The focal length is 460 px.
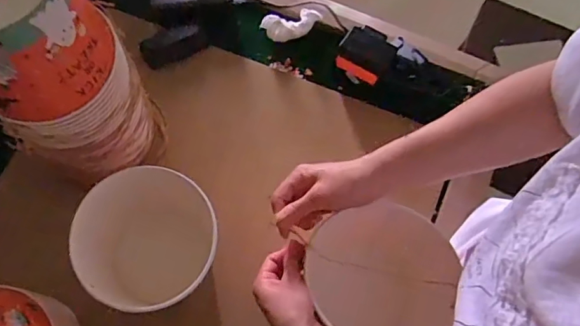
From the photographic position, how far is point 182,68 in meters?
0.73

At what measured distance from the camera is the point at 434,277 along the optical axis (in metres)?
0.51

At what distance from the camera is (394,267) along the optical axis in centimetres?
51.6

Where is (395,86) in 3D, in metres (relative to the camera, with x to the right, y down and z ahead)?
(0.151, -0.112, 0.716)

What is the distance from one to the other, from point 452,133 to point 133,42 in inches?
19.94

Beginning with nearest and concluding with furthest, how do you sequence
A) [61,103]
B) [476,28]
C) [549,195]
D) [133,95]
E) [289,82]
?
[549,195] < [61,103] < [133,95] < [289,82] < [476,28]

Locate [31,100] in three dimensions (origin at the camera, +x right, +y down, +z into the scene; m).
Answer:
(-0.258, -0.063, 0.436)

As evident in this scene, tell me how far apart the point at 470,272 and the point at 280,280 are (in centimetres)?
18.5

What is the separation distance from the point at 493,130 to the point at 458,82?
0.26m

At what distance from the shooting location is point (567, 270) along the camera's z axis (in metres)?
0.32

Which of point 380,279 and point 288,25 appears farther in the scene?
point 288,25

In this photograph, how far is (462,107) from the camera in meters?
0.49

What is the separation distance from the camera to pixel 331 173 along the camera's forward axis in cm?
48.4

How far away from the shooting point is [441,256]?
51.8 cm

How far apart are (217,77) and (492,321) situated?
523mm

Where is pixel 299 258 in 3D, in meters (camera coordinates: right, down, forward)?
(0.009, 0.106, 0.507)

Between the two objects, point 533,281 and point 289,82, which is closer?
point 533,281

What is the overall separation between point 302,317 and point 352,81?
1.270 ft

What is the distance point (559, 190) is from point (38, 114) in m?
0.48

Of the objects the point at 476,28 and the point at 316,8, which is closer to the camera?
the point at 316,8

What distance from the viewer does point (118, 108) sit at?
0.54 metres

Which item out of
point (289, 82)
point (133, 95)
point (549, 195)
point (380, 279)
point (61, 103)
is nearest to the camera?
point (549, 195)

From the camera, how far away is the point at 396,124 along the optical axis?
2.411ft
